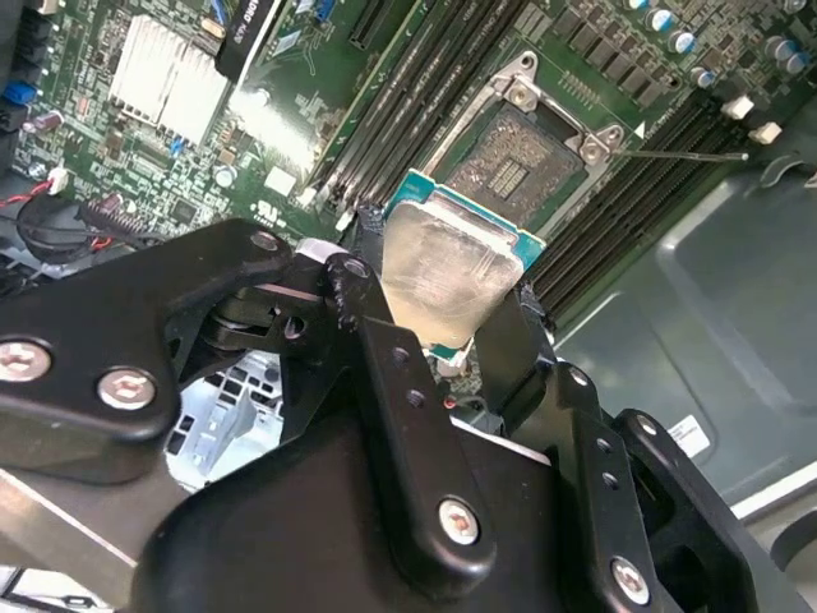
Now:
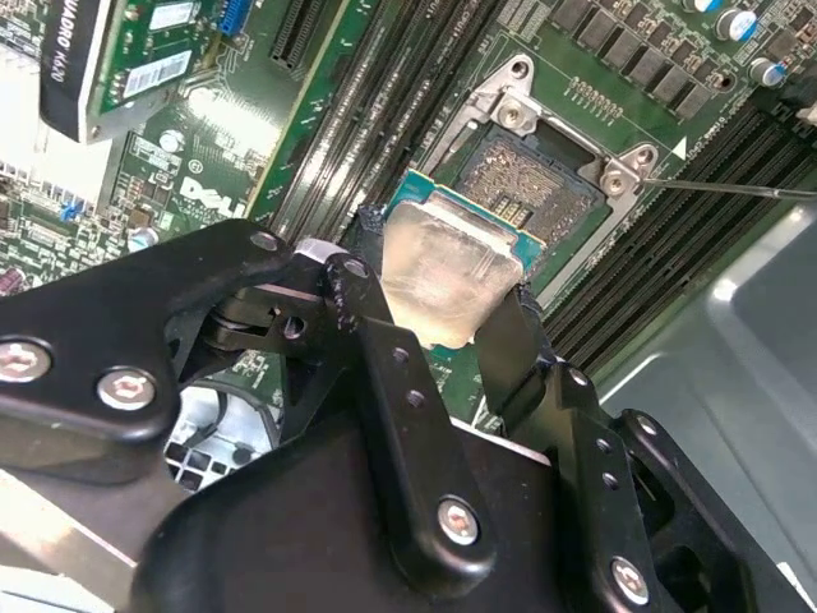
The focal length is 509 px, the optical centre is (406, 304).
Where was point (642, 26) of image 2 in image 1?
[616, 37]
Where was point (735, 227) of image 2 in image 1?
[679, 194]
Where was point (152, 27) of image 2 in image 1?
[296, 12]
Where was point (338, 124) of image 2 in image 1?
[391, 93]
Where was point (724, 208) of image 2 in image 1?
[671, 178]
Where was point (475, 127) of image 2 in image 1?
[492, 102]
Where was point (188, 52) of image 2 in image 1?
[298, 32]
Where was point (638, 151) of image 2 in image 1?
[610, 130]
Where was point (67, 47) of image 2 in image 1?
[248, 21]
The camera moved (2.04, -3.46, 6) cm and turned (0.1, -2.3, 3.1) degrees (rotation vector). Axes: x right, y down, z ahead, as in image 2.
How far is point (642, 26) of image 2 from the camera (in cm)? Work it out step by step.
In image 1: (616, 37)
Lens distortion: small
Without the rotation = (616, 37) rotated by (-0.1, 2.3, -3.1) degrees = (625, 22)
Shift in x = 625 - 642 = -17 px
Pixels from centre = 625 - 406 = 219 px
Depth = (focal length * move right - pixels from centre * move ahead) / shift = (509 * 2.04 - 219 * 6) / (-17) = (1038.36 - 1314) / (-17) = -275.64 / (-17) = 16.2 cm
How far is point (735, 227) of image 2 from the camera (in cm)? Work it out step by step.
In image 1: (679, 194)
Lens distortion: small
Without the rotation = (679, 194) rotated by (-0.1, 2.3, -3.1) degrees = (699, 177)
Shift in y = 177 - 227 = -50 px
Pixels from centre = 177 - 304 = -127 px
Depth = (focal length * move down - pixels from centre * move ahead) / shift = (509 * (-3.46) - (-127) * 6) / (-50) = (-1761.14 - (-762)) / (-50) = -999.14 / (-50) = 20.0 cm
